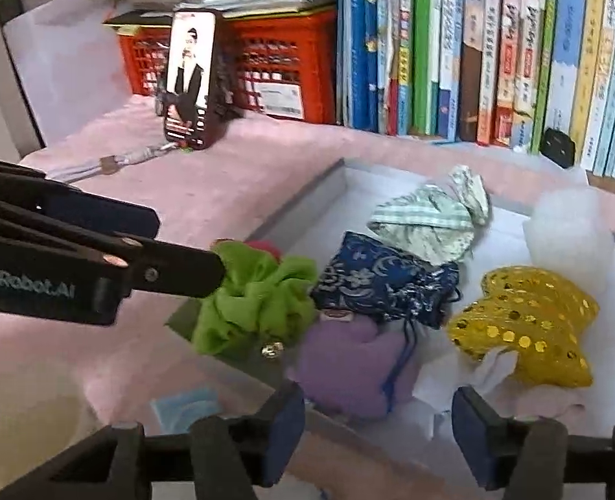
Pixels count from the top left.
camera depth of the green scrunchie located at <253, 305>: 10.4 in
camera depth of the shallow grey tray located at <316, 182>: 15.9 in
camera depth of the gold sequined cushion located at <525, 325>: 8.9 in
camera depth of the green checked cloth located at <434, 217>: 12.2 in
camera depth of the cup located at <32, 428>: 8.3 in
